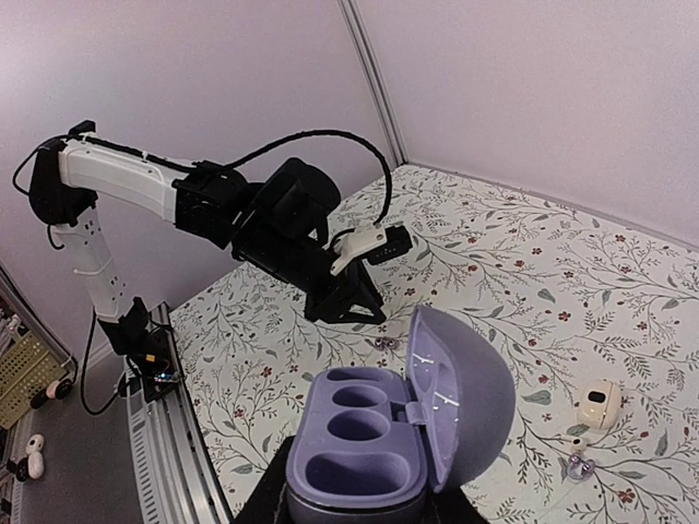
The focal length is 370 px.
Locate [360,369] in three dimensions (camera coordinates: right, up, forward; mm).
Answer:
(3, -31, 102)

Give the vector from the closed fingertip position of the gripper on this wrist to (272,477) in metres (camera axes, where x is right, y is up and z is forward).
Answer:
(-0.018, 0.005, -0.022)

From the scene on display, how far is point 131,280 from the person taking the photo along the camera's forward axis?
0.760 metres

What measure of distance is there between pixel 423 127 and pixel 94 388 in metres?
0.969

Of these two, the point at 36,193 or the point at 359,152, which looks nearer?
the point at 36,193

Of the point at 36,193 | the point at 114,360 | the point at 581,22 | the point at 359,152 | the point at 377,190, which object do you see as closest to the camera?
the point at 36,193

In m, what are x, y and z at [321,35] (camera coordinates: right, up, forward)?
(-0.070, 0.549, 0.794)

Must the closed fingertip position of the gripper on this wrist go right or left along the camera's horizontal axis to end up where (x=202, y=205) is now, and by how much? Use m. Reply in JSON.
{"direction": "left", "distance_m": 0.154}

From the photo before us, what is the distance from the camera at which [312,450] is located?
0.068 metres

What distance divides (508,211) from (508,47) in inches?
11.86

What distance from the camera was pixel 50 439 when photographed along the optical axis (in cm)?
54.0

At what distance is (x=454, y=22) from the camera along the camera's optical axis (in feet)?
1.945

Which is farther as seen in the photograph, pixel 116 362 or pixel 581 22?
pixel 116 362

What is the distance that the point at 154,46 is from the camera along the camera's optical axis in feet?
2.029

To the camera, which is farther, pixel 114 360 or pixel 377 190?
pixel 377 190

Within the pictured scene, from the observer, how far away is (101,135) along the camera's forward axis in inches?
24.70

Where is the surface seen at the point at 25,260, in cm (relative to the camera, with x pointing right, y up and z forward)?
(-71.7, 0.0, 60.4)

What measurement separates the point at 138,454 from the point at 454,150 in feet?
2.868

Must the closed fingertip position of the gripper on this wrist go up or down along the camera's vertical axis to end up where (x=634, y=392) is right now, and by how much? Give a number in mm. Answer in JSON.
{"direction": "down", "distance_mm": 91}

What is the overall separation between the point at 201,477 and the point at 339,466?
0.460 meters

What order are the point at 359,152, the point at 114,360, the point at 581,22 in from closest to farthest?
the point at 581,22 < the point at 114,360 < the point at 359,152

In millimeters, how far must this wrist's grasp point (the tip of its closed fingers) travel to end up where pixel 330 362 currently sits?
425

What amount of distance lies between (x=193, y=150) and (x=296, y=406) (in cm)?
58.7

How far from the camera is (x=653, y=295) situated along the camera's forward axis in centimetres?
38.1

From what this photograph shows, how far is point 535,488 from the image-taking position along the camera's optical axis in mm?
279

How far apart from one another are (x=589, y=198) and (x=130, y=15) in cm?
96.9

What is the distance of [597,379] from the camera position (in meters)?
0.337
